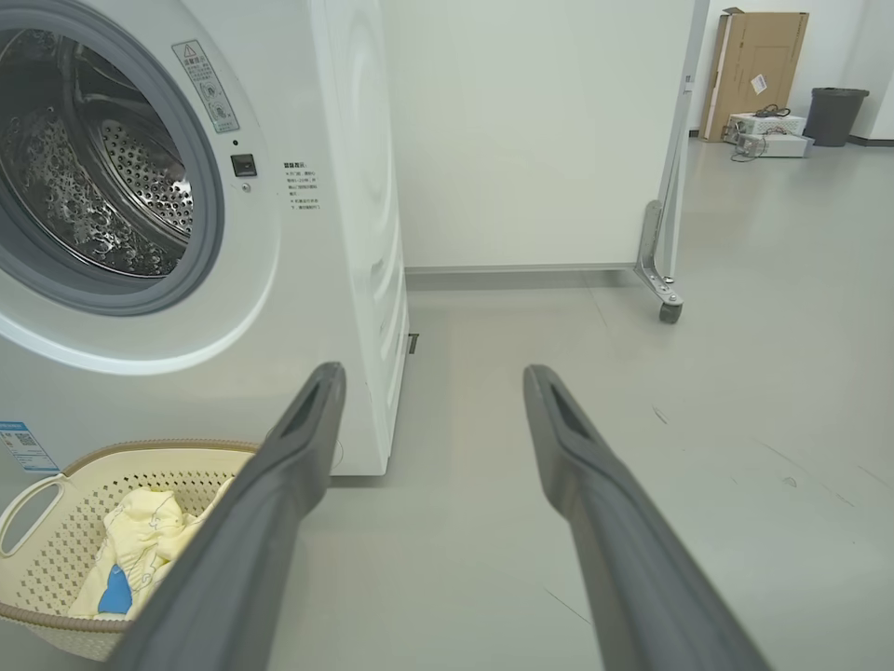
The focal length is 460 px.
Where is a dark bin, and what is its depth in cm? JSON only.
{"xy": [835, 111], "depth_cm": 229.2}
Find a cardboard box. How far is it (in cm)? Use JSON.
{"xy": [751, 66], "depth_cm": 244.1}
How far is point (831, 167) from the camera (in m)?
2.112
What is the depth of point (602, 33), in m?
0.875
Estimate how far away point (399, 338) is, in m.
0.910
